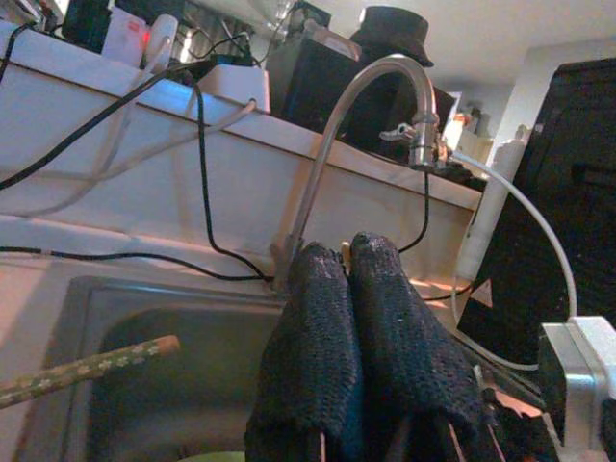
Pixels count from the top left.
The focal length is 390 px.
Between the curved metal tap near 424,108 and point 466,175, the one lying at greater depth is point 466,175.
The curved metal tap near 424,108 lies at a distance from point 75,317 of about 39.6 cm.
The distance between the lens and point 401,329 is 6.4 cm.
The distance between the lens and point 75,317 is 35.8 cm.
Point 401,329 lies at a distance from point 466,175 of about 77.3 cm.
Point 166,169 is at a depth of 48.7 cm.
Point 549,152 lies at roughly 55.8 cm from the camera.
